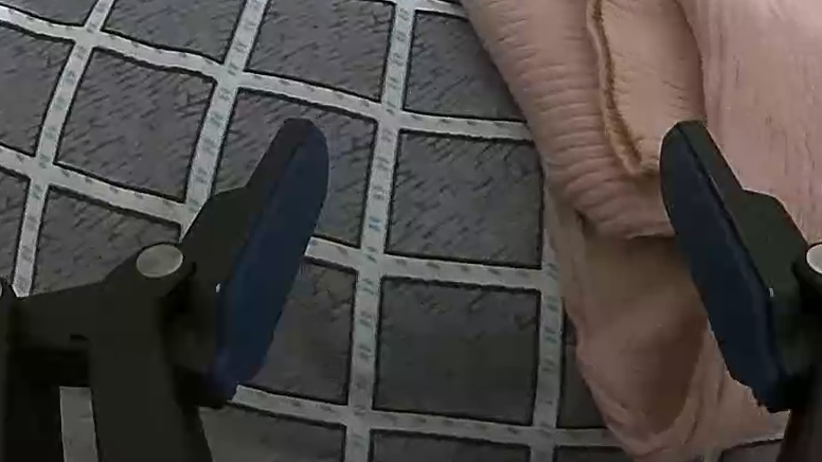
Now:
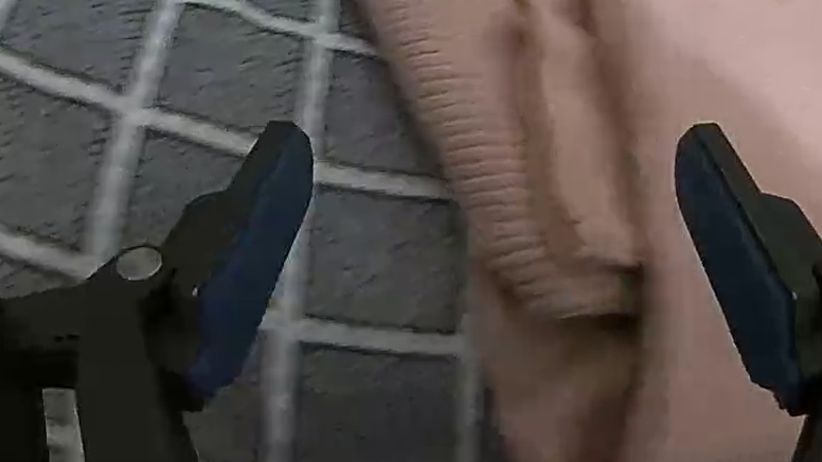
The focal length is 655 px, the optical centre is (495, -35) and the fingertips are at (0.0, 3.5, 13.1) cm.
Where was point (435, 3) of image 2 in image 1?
out of view
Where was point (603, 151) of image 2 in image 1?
[678, 82]
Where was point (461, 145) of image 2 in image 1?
[538, 93]
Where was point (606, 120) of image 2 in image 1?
[682, 53]
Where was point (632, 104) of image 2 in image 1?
[702, 41]
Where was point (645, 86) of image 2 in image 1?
[711, 26]
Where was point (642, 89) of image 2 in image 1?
[709, 29]
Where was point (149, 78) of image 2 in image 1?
[244, 48]
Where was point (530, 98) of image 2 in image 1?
[601, 44]
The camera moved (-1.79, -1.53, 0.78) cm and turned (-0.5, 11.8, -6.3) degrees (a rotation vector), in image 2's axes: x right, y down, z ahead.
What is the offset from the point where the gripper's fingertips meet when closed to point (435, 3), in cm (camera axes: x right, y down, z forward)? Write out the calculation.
Same point in image 1: out of view, so can't triangulate
Estimated depth ≈ 17.4 cm
Right of the camera = (x − centre x) × depth ÷ focal length = (435 − 495) × 17.4 ÷ 655 = -1.6 cm
Down from the camera = (y − centre y) × depth ÷ focal length = (3 − (-35)) × 17.4 ÷ 655 = 1.0 cm
Offset = (right, down, depth) − fingertips = (-1.6, 1.0, 17.4) − (0.0, 3.5, 13.1) = (-1.6, -2.5, 4.3) cm
If I closed now, would that point be between the fingertips? no
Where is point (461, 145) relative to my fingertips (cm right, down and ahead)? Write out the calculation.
Same point in image 1: (538, 93)
Lens distortion: small
Corrected for the turn = (538, 93) rotated by (0.5, -11.8, 6.3) degrees = (389, 85)
Disparity in x = 389 − 461 = -72 px
Pixels from centre = 389 − 495 = -106 px
Depth = (focal length × move right − pixels from centre × move ahead) ÷ disparity = (655 × (-1.79) − (-106) × 0.78) ÷ (-72) = (-1172.45 − (-82.68)) ÷ (-72) = -1089.77 ÷ (-72) = 15.1 cm
Right of the camera ≈ -0.8 cm
Down from the camera ≈ 4.3 cm
Offset = (right, down, depth) − fingertips = (-0.8, 4.3, 15.1) − (0.0, 3.5, 13.1) = (-0.8, 0.8, 2.0) cm
If I closed now, would that point be between the fingertips? no
